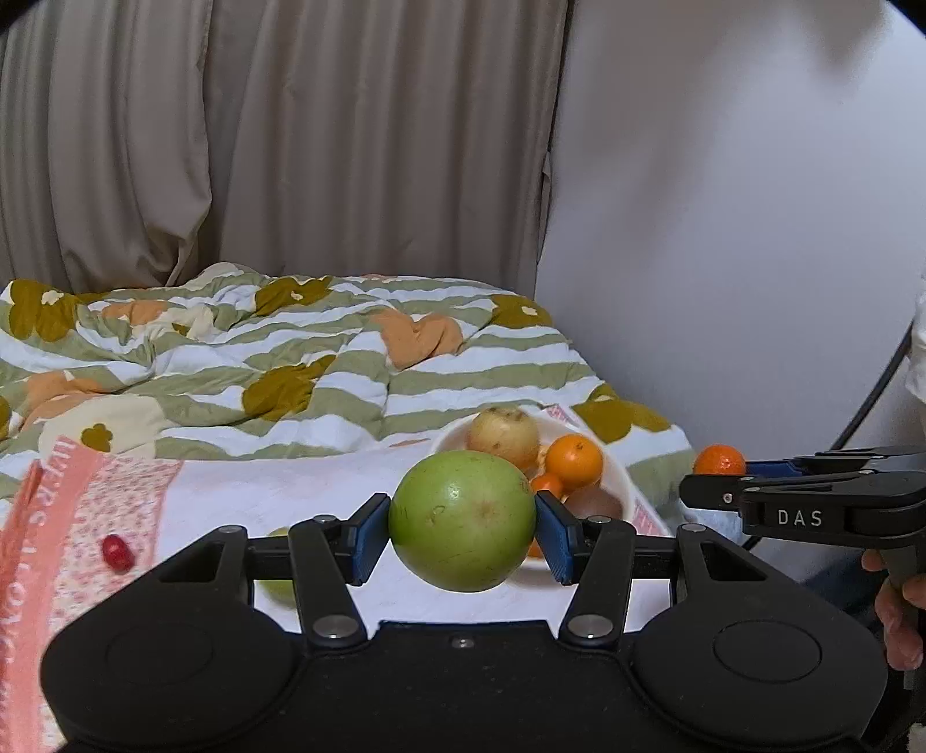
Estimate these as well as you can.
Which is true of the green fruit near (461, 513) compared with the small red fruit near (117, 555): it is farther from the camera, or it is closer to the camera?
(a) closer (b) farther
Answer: a
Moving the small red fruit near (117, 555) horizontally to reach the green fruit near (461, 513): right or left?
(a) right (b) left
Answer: a
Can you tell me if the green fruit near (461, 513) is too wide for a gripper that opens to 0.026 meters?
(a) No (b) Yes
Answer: b
